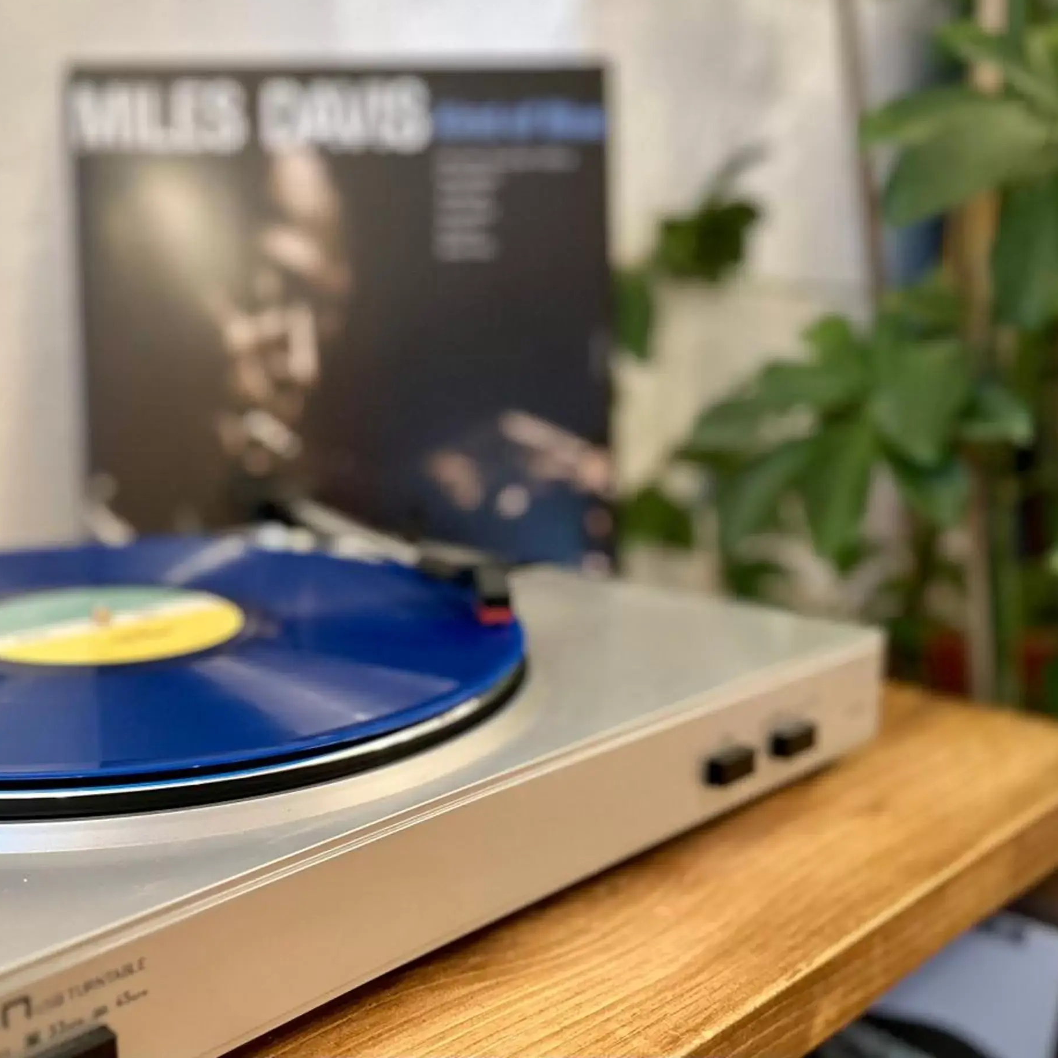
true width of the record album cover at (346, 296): 29cm
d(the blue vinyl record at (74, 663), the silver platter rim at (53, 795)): 10cm
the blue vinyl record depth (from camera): 59cm
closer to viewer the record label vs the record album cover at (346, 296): The record label
